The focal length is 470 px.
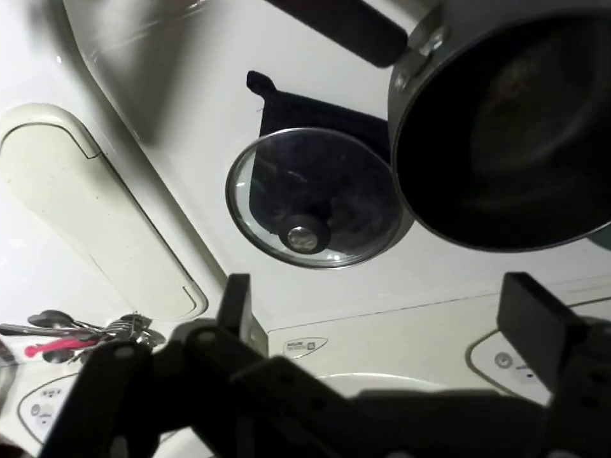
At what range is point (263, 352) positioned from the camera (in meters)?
0.661

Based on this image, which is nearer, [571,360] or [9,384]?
[571,360]

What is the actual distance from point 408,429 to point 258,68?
38.0 cm

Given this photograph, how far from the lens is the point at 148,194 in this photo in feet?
1.675

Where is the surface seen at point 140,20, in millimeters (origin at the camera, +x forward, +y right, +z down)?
(398, -141, -180)

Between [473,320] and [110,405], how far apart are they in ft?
1.853

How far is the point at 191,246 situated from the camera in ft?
1.830

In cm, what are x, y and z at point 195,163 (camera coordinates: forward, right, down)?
(48.3, -11.5, -6.8)

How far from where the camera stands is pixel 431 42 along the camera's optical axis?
0.300 meters

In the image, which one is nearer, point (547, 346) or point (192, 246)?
point (547, 346)

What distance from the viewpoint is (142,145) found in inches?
18.67

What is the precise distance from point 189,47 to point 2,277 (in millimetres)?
455

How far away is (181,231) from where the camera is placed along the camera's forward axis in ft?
1.782

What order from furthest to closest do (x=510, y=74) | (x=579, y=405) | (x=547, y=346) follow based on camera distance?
(x=510, y=74) > (x=547, y=346) > (x=579, y=405)

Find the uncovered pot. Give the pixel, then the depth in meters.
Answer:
(541,140), 0.431 meters

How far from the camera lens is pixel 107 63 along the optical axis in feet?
1.389

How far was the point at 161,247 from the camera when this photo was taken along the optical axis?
1.824 feet

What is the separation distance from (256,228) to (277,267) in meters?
0.068
